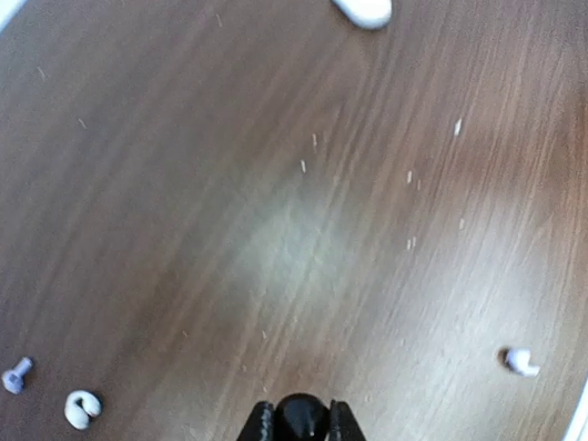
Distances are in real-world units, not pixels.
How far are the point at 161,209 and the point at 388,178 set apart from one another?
0.16 meters

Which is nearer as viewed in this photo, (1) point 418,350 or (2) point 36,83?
(1) point 418,350

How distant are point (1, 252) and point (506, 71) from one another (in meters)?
0.47

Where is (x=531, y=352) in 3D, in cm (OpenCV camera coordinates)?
(17.2, 9.5, 22.2)

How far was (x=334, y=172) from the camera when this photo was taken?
259 mm

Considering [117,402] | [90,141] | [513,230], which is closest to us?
[117,402]

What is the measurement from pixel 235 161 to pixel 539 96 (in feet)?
0.89

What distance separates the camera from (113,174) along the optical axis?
0.865 feet

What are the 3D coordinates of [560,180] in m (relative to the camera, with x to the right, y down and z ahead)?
(0.220, -0.034, 0.253)

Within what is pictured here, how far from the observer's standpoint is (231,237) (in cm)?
24.9

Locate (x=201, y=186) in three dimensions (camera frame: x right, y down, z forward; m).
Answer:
(-0.066, -0.024, 0.259)

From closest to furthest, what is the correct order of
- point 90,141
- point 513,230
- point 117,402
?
point 117,402, point 513,230, point 90,141

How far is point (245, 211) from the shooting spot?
25.4 cm

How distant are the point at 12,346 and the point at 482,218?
0.38m

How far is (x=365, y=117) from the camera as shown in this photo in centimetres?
26.9

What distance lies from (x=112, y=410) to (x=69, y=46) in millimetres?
334

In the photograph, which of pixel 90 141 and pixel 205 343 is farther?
pixel 90 141

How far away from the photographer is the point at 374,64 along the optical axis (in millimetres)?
281

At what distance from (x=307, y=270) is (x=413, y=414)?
0.398ft

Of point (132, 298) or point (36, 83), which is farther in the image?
point (36, 83)

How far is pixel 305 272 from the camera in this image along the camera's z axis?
0.24 m

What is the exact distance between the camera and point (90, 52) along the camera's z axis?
297 mm

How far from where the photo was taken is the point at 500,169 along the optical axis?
0.26 meters
